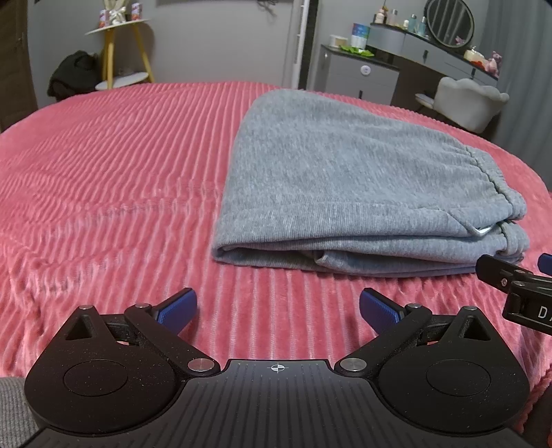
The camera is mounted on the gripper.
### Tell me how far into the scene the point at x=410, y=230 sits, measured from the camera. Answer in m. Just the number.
0.169

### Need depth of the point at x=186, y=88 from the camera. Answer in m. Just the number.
0.465

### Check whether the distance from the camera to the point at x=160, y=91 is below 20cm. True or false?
false

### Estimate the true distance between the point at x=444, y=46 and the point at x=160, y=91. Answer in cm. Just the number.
178.6

